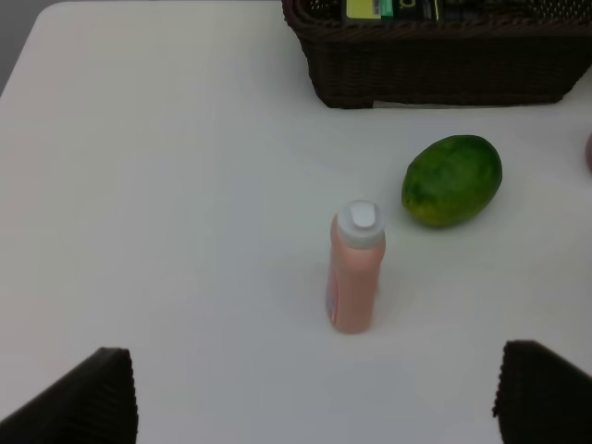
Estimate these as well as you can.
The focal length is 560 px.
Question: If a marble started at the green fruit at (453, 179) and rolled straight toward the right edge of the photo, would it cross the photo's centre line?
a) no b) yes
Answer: a

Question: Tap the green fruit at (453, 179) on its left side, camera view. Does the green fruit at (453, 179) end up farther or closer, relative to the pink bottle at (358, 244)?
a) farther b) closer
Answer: a

